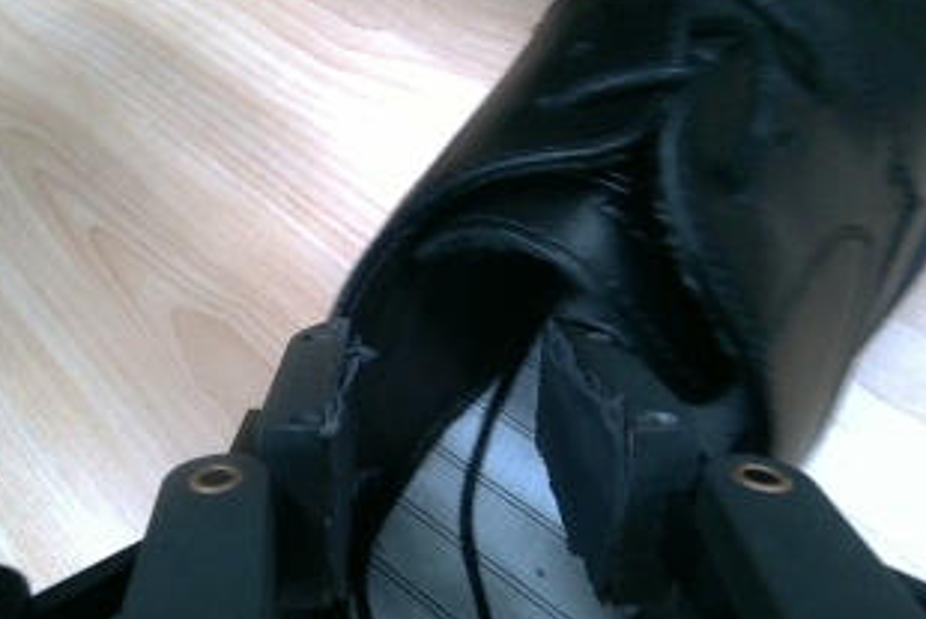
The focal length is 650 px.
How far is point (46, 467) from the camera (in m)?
0.240
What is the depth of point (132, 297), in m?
0.247
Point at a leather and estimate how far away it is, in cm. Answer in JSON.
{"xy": [685, 198], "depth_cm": 8.4}
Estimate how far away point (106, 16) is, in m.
0.295
